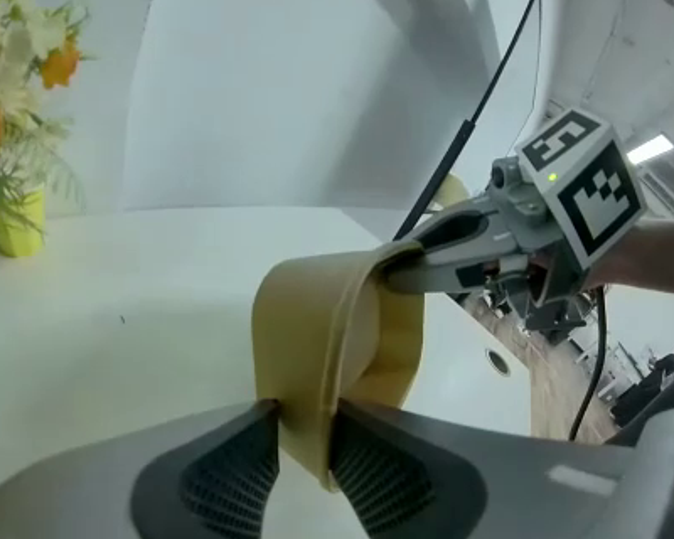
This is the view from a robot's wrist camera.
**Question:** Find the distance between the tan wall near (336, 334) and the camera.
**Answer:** 3.8 inches.

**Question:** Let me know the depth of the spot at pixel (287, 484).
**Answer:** 5.7 inches.

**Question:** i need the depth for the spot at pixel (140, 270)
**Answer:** 8.7 inches.

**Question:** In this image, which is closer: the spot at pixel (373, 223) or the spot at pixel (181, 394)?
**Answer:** The spot at pixel (181, 394).

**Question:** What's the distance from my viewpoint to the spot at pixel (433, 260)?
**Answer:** 7.4 inches.

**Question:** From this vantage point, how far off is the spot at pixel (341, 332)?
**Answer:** 3.8 inches.

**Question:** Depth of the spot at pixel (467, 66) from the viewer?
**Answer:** 38.9 inches.

